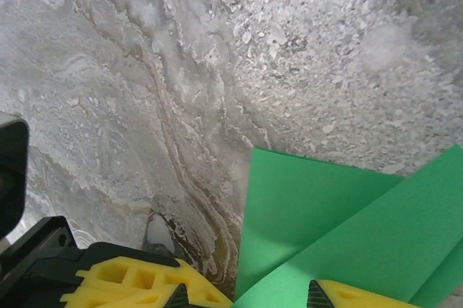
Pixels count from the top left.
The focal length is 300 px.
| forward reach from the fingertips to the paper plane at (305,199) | 2.0 centimetres |
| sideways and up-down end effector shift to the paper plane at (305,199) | 1.9 centimetres right, then 2.4 centimetres up |
